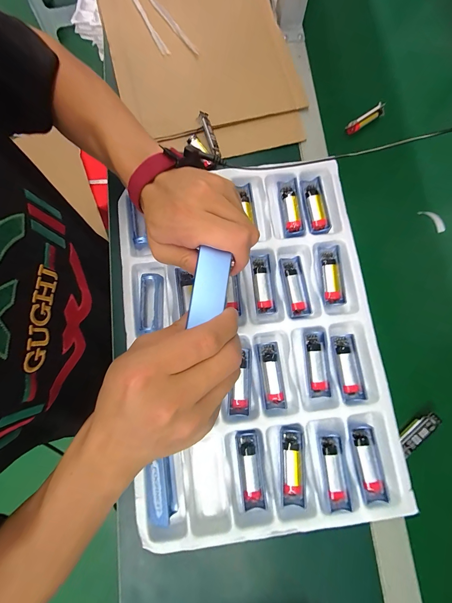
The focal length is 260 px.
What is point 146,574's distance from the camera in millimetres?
299

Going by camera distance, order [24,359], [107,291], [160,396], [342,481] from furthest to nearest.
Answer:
[107,291] > [342,481] > [24,359] > [160,396]

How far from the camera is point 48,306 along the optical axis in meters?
0.251

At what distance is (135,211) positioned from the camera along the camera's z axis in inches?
14.22

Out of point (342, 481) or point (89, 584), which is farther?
point (89, 584)

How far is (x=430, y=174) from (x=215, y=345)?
32.42 inches

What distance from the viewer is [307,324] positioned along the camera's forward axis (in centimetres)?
33.9

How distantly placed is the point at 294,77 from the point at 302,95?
4.1cm

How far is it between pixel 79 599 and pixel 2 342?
1.336 m

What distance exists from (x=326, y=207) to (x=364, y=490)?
354mm

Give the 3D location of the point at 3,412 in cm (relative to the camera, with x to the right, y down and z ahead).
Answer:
(-17.8, 8.9, 21.1)

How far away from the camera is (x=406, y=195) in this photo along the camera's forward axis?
0.740 m

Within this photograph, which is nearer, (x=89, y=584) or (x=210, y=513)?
(x=210, y=513)

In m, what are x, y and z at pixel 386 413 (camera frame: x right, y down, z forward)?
(0.194, 0.136, 0.318)

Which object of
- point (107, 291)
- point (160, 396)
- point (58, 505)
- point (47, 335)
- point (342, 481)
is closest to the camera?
point (160, 396)

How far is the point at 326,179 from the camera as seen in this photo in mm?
378

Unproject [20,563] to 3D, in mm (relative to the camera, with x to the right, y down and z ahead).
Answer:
(-147, 187, 188)

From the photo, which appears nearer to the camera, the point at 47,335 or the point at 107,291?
the point at 47,335

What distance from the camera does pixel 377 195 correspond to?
0.788 meters

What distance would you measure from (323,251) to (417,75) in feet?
2.108

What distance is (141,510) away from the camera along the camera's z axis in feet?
0.972

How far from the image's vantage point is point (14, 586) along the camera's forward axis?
0.629 ft

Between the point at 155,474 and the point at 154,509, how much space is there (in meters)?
0.035
